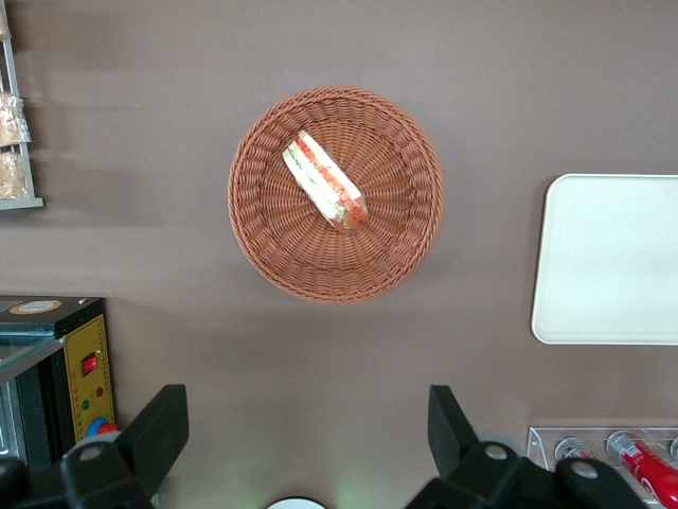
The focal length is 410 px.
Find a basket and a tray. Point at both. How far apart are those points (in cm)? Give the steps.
Basket: at (266, 239), depth ~ 60.1 cm
Tray: at (609, 260), depth ~ 62.9 cm
Offset in the image plane ~ 52.4 cm
Depth offset = 62.9 - 60.1 = 2.8 cm
Distance = sqrt(offset in the image plane**2 + depth offset**2) = sqrt(52.4**2 + 2.8**2) = 52.5 cm
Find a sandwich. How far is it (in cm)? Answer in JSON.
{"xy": [325, 180], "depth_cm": 51.1}
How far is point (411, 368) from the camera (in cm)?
66.9
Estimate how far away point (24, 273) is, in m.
0.637
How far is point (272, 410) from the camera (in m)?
0.686
